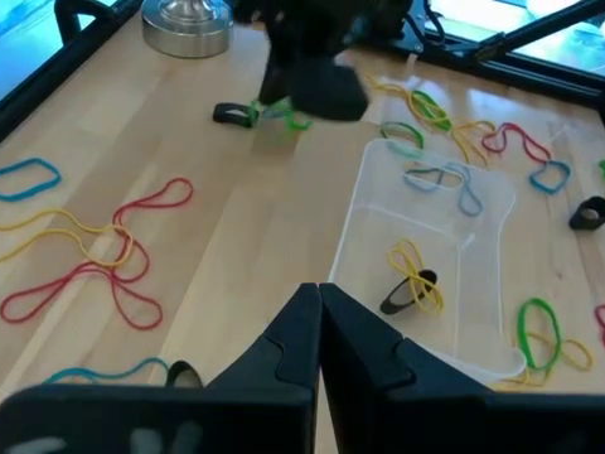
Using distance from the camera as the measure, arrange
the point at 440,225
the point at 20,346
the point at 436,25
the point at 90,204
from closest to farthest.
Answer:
the point at 20,346 < the point at 90,204 < the point at 440,225 < the point at 436,25

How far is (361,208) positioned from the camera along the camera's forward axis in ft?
1.44

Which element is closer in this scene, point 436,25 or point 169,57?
point 169,57

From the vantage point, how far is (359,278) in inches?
15.10

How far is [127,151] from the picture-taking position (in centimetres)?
42.0

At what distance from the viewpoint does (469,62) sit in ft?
2.15

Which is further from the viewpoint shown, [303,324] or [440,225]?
[440,225]

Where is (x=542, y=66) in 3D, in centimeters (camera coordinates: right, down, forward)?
(37.4, -25.2, 67.3)

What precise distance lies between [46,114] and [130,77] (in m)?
0.11

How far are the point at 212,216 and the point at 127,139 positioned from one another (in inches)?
5.48

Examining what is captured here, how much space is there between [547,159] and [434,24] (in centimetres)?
28.7

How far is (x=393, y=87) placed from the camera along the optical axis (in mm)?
599

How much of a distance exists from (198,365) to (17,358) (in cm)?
13.1

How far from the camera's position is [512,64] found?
673 millimetres

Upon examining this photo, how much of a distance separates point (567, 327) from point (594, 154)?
313 millimetres

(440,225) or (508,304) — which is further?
(440,225)

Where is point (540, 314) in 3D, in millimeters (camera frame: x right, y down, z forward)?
(223, 83, 403)

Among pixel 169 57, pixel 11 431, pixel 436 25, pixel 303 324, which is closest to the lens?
pixel 11 431

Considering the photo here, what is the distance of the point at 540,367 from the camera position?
367mm

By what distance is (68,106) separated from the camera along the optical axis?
0.44 meters

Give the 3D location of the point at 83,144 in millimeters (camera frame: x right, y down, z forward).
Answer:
(-232, -88, 412)

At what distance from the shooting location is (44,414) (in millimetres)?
34

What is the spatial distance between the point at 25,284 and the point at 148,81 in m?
0.30
